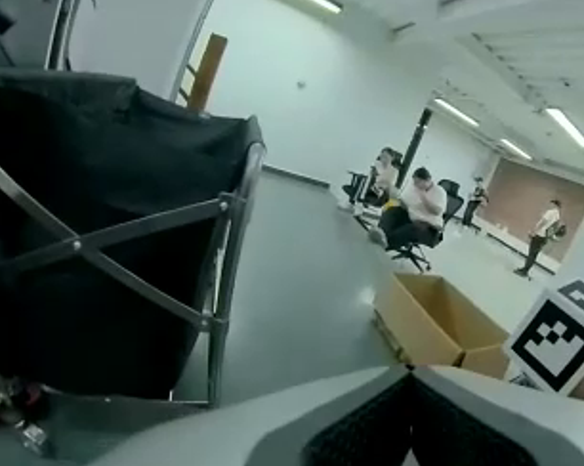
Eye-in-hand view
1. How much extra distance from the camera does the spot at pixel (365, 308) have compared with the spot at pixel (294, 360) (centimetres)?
45
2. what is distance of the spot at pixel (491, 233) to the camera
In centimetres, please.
432
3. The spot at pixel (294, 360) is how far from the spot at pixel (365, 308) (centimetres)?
61
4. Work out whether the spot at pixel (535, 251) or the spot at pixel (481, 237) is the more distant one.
spot at pixel (481, 237)
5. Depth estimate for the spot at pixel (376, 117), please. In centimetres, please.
382
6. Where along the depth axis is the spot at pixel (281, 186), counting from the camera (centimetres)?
351
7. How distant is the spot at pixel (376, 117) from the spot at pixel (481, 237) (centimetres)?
282
